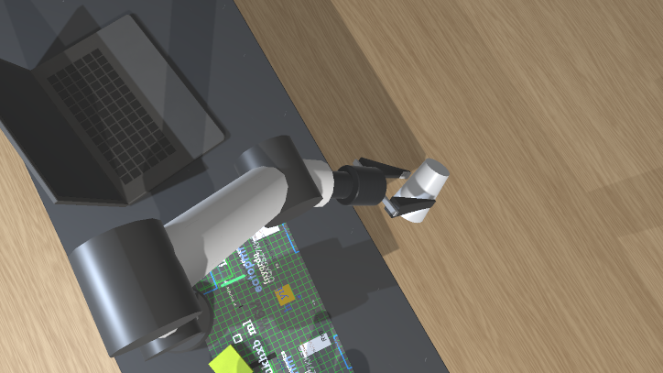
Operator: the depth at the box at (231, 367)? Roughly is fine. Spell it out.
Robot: ninety-three centimetres
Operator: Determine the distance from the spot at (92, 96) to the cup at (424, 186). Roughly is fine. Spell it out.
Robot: sixty-five centimetres
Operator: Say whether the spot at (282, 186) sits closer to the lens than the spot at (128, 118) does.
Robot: yes
